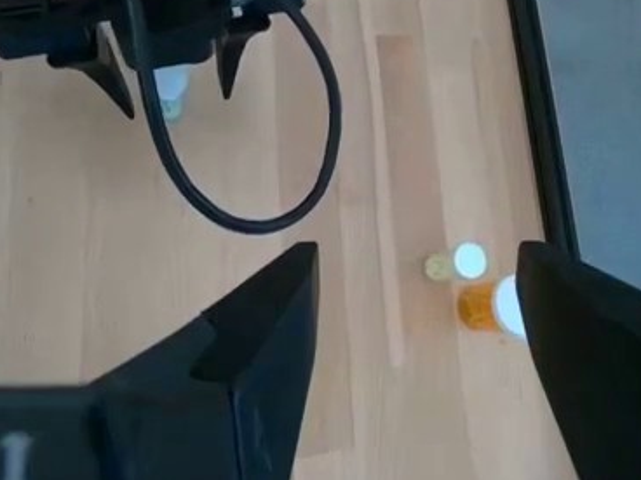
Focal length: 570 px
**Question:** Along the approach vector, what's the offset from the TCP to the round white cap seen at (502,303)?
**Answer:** Estimated 0.259 m.

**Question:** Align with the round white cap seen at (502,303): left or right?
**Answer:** My answer: right.

